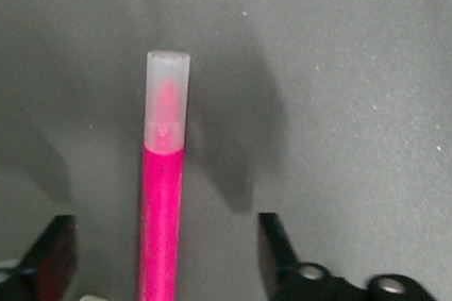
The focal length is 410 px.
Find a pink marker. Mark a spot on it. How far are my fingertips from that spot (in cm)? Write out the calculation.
Where the fingertips would meet: pixel (167, 248), depth ≈ 16.4 cm
Pink marker: pixel (167, 66), depth ≈ 14.7 cm
Forward = object depth - fingertip depth = 14.7 - 16.4 = -1.7 cm
Right of the fingertips ≈ 0.1 cm
Down from the fingertips ≈ -7.2 cm
Total distance = sqrt(forward^2 + right^2 + down^2) = sqrt((-1.7)^2 + 0.1^2 + (-7.2)^2) = 7.4 cm
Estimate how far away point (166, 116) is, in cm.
15.1
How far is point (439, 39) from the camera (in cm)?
14.1
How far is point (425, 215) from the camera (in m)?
0.161
